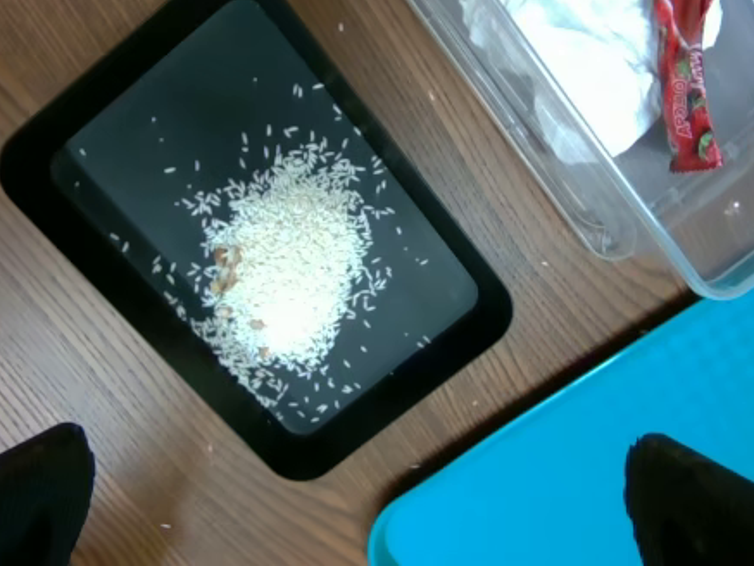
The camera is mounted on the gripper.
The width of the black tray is 20.7 cm.
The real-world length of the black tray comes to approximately 29.6 cm.
